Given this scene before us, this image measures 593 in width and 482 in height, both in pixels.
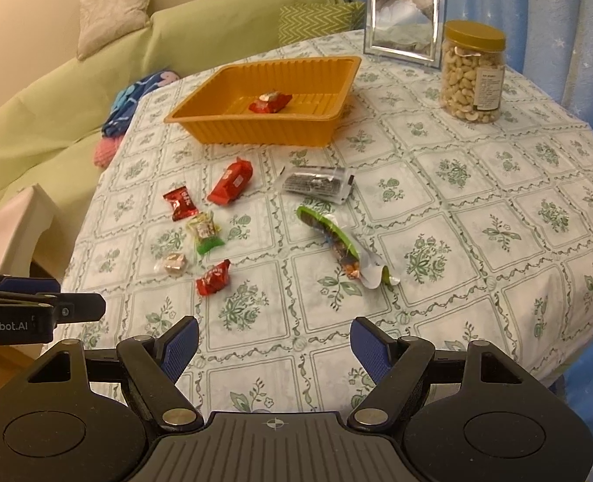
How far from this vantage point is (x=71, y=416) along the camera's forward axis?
4.7 cm

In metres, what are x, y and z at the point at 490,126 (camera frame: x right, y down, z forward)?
(0.292, -0.170, 0.405)

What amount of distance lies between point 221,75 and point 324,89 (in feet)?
0.64

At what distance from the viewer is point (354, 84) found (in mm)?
536

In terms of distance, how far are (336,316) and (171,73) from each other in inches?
57.95

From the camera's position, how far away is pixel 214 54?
135.9cm

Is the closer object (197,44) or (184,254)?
(184,254)

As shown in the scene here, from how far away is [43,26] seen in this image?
113.8 centimetres

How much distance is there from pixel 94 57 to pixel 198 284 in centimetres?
164.5

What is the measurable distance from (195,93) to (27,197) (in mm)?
520

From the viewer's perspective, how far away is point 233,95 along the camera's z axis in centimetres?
57.5

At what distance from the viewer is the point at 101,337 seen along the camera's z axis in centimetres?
29.0

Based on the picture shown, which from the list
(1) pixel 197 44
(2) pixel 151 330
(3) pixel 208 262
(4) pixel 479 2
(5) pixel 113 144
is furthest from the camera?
(1) pixel 197 44

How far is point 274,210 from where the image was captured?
0.37 meters

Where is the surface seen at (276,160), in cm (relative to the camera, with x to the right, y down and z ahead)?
(-2.7, -10.8, 43.1)

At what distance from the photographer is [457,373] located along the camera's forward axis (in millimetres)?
82

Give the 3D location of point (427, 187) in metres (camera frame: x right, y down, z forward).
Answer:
(0.147, -0.060, 0.344)

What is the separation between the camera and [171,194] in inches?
15.86

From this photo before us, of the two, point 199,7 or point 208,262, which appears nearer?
point 208,262

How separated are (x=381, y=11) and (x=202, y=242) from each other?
57.7 centimetres

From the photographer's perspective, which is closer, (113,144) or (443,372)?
(443,372)

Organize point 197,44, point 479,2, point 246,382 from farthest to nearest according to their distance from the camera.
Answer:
point 197,44 → point 479,2 → point 246,382

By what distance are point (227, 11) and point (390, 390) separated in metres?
1.64
